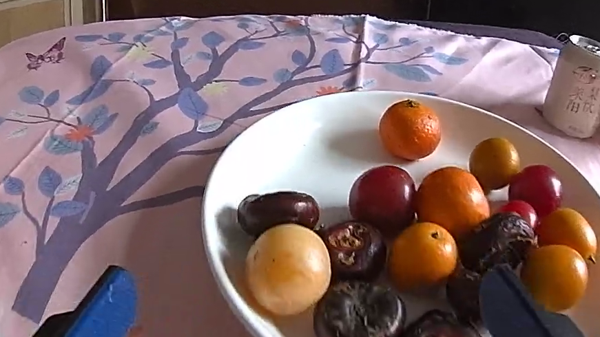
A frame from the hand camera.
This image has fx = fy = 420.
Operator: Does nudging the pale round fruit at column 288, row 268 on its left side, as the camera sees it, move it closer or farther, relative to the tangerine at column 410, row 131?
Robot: closer
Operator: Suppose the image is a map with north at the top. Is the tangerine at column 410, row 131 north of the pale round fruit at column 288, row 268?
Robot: yes
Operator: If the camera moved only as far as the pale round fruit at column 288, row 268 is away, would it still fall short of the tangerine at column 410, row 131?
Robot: yes
